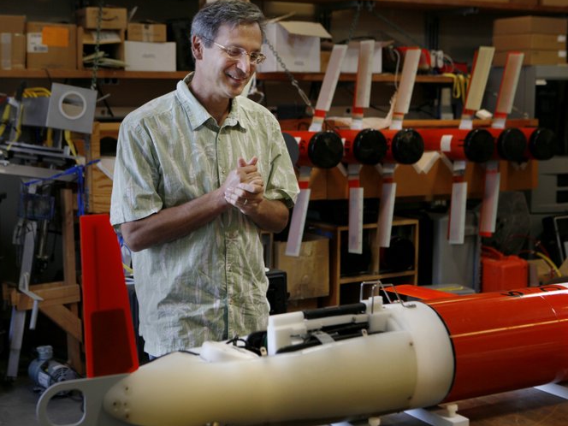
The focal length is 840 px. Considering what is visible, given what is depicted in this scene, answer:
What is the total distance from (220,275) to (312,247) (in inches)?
83.1

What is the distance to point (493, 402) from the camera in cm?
179

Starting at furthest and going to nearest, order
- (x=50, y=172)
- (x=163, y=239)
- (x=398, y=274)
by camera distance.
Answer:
(x=398, y=274) → (x=50, y=172) → (x=163, y=239)

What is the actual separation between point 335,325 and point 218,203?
13.8 inches

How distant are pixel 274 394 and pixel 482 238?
3.34 meters

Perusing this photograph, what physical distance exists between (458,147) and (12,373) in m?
2.23

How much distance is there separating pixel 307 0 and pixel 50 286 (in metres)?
2.06

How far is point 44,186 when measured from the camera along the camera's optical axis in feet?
11.8

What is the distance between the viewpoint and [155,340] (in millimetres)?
1781

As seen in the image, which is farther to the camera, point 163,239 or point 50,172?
point 50,172

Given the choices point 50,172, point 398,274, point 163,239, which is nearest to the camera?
point 163,239

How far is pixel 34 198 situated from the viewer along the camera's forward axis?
142 inches

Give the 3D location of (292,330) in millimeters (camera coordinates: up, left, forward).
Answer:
(-208, -14, 1482)

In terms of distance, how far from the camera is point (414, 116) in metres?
5.18

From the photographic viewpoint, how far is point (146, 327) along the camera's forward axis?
5.90 feet

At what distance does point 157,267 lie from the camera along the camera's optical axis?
1777 mm

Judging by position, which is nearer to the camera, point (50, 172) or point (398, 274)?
point (50, 172)

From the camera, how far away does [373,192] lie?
12.9 ft

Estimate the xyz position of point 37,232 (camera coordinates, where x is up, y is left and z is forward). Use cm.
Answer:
(-8, 107, 361)

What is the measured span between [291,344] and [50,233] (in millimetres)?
2923

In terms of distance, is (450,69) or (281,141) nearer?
(281,141)

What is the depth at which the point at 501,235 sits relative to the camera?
15.6 feet

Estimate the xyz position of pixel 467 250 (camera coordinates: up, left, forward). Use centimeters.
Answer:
(-19, -95, 434)
